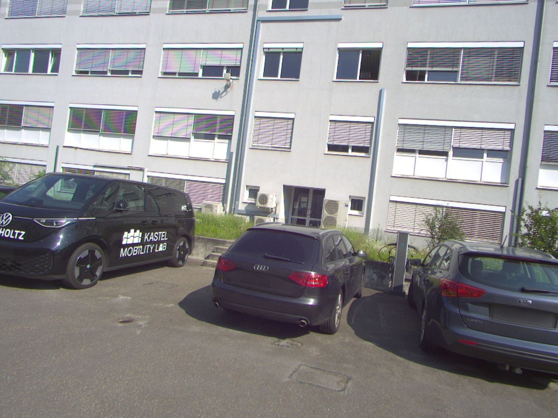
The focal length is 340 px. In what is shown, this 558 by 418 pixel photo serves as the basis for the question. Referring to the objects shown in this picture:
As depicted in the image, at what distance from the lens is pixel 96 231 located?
19.1 feet

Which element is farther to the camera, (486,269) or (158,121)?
(158,121)

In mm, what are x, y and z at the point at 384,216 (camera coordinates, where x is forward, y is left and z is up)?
(13895, -4321, -279)

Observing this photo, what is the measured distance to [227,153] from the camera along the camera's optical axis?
53.2ft

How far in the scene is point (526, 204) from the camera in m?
12.5

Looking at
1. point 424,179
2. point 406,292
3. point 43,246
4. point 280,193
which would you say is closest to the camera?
point 43,246

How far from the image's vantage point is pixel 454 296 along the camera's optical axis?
3.86 meters

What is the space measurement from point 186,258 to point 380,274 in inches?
197

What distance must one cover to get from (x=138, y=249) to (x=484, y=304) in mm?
6008

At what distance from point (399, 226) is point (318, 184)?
3751 millimetres

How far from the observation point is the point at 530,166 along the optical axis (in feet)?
41.1

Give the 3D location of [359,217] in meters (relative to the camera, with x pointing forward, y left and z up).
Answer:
(14.17, -3.35, -0.34)

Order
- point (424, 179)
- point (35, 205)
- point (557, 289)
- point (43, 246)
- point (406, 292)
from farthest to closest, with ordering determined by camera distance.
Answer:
point (424, 179) → point (406, 292) → point (35, 205) → point (43, 246) → point (557, 289)

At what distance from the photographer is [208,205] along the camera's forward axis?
51.6 ft

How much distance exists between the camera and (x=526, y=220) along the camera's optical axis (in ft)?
37.0

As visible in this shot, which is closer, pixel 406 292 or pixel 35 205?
pixel 35 205

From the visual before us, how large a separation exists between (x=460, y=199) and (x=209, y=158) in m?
11.0

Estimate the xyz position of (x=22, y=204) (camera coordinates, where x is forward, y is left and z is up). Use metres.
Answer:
(5.75, 4.13, 0.07)

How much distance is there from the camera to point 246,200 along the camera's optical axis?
15.8m

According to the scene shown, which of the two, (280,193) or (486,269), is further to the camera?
(280,193)

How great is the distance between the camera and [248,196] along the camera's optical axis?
15.8 m

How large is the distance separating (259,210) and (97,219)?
9.79m

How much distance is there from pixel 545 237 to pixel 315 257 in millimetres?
9738
